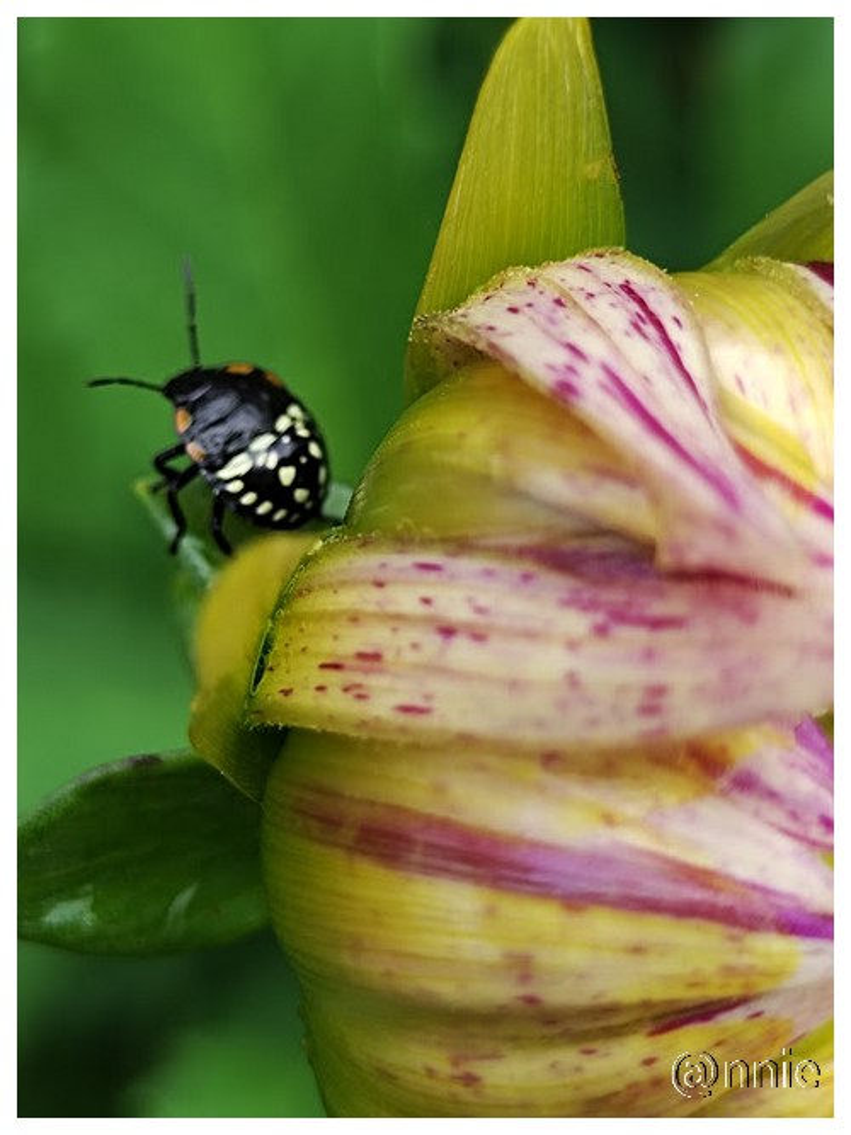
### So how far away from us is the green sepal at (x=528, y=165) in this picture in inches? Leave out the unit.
3.2

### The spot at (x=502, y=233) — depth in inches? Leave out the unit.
3.2

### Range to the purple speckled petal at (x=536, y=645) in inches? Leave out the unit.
2.9

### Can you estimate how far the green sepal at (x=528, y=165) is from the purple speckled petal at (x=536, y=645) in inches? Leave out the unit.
0.7

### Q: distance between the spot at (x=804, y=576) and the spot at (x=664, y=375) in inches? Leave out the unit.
0.3

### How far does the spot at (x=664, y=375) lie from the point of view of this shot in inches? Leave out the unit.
2.9

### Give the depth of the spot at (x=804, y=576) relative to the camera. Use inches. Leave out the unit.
2.9

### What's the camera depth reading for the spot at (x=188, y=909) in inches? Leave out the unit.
3.4

